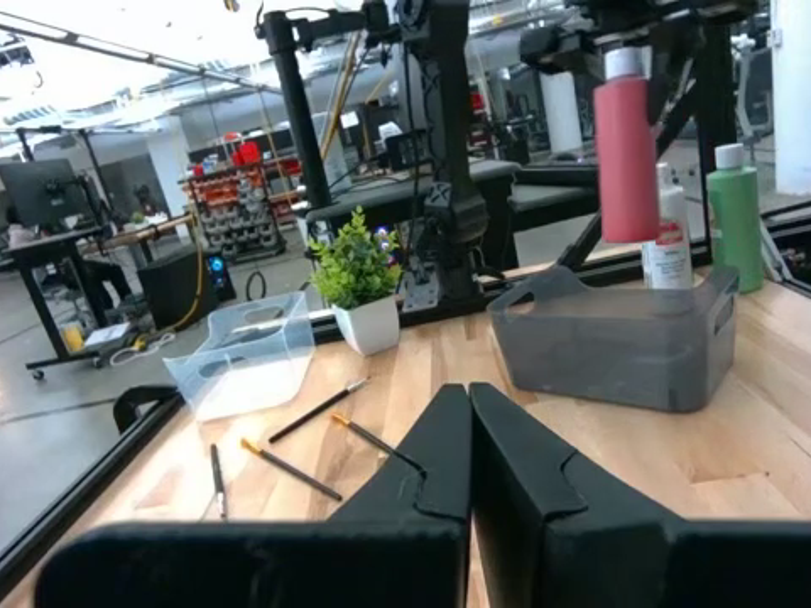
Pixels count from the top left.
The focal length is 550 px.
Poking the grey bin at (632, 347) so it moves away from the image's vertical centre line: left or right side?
Left
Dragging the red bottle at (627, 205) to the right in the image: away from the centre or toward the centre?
Away from the centre
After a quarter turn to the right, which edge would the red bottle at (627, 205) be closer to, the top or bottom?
Bottom
